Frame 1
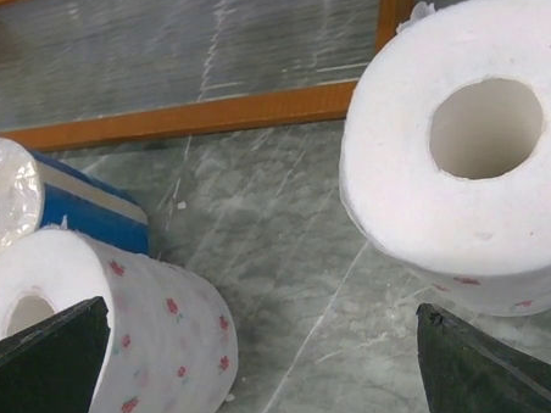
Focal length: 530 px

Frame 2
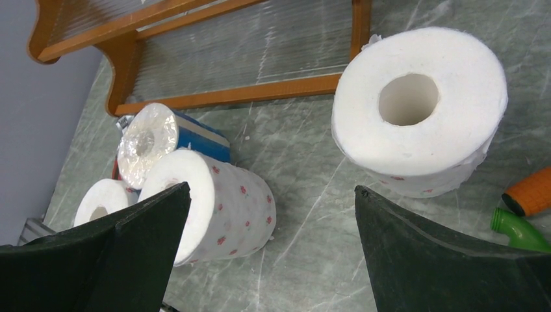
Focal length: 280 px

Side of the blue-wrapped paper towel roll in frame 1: left.
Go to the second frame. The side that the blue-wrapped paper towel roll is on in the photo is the left.
